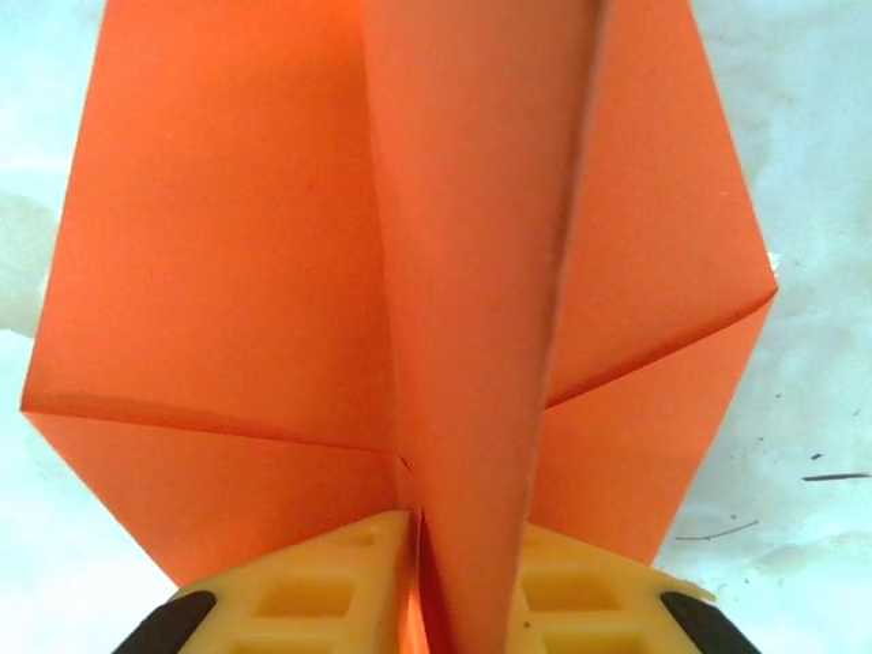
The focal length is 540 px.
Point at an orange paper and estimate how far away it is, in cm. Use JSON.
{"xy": [324, 357], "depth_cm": 8.4}
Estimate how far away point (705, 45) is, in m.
0.075
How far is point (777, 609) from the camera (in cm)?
9.6
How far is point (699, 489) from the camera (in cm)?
9.1
